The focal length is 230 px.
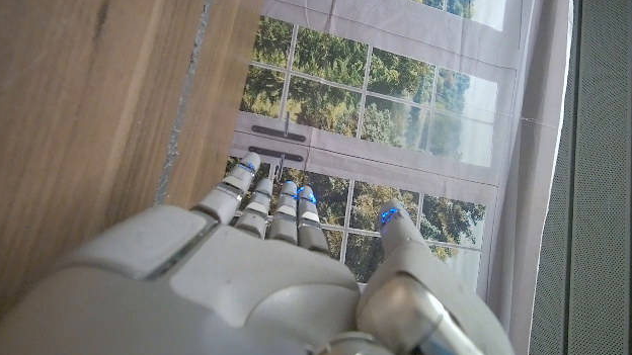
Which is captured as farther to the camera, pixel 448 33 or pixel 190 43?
pixel 448 33

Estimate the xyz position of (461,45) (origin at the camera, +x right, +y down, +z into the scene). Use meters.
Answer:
(0.406, -0.340, 0.642)

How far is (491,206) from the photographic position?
2.026 feet

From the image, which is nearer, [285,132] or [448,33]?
[285,132]

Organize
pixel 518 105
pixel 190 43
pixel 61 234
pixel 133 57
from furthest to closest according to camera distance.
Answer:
pixel 518 105 > pixel 190 43 > pixel 133 57 > pixel 61 234

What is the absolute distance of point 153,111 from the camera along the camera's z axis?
0.671 feet

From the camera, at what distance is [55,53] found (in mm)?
117

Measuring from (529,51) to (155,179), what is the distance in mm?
967

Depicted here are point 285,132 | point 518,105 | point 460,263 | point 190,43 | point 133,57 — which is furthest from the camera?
point 518,105

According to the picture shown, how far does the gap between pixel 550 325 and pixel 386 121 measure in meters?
1.216

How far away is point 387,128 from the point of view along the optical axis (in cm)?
58.6

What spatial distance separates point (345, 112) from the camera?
1.872 ft

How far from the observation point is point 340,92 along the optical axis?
0.573 meters

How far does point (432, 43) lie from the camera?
628 mm

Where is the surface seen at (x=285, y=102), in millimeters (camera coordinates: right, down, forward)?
(-73, -163, 545)

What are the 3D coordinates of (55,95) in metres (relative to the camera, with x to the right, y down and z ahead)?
(-0.134, -0.039, 0.120)

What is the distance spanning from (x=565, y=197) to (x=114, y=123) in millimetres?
1608

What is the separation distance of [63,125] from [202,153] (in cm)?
21.5

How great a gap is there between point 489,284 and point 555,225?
2.672ft

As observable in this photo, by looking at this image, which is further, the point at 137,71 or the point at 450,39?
the point at 450,39

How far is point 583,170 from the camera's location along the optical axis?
1040 mm

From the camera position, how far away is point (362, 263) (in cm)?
54.4

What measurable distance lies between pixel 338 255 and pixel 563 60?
32.27 inches
